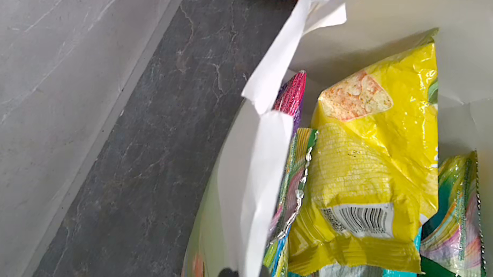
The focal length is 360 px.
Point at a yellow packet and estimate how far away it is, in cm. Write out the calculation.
Pixel: (371, 191)
Edge pixels: (313, 153), (437, 153)
Apparent size = 437 - 313 = 124 px
Physical size ≈ 5.8 cm
Depth = focal length * physical size / apparent size = 360 * 5.8 / 124 = 16.8 cm
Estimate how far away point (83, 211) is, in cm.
45.3
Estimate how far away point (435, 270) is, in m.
0.22
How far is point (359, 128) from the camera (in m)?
0.18
